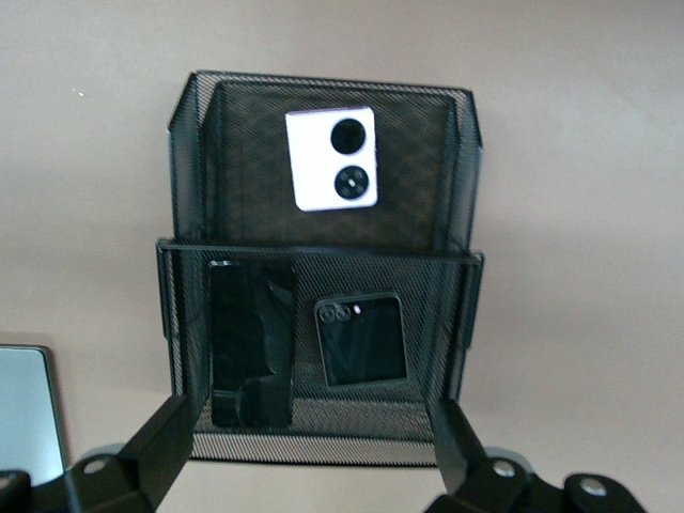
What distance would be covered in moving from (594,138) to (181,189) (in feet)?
1.39

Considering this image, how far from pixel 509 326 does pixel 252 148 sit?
365mm

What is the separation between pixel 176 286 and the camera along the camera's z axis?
34.5 cm

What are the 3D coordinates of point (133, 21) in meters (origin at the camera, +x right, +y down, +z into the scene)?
(-0.209, -0.234, 0.405)

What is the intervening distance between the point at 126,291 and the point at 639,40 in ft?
2.02

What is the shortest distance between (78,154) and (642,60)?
59.9 centimetres

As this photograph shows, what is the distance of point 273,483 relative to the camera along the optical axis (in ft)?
1.86

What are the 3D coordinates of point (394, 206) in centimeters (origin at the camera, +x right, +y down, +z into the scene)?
(5.6, -5.7, 45.9)

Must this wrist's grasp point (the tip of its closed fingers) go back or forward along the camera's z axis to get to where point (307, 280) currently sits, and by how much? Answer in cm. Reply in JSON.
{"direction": "forward", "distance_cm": 17.3}

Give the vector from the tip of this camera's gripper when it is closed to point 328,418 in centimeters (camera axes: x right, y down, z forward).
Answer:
(-0.6, 10.4, 25.8)

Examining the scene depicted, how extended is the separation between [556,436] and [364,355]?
36.5cm

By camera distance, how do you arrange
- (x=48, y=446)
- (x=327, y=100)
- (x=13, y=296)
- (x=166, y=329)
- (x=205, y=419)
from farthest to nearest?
1. (x=48, y=446)
2. (x=13, y=296)
3. (x=327, y=100)
4. (x=205, y=419)
5. (x=166, y=329)

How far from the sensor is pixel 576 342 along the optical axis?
20.08 inches

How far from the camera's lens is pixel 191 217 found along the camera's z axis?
367mm

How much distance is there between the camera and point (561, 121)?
43.7cm

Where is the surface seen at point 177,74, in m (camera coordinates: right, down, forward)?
(-0.170, -0.188, 0.419)

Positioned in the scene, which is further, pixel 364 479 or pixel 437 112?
pixel 364 479

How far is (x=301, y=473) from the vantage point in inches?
22.14

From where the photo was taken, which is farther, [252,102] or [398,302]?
[252,102]

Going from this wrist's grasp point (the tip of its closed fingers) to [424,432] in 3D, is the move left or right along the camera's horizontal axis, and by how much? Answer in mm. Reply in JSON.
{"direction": "right", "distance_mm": 91}

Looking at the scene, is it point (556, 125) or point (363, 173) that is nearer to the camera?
point (363, 173)

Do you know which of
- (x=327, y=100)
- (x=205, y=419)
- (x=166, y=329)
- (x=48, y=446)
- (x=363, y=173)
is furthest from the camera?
(x=48, y=446)

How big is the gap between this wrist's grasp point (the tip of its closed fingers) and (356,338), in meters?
0.19

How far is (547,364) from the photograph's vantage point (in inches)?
20.40

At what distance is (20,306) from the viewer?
0.49 meters

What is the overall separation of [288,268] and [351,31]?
25.3 cm

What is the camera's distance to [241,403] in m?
0.37
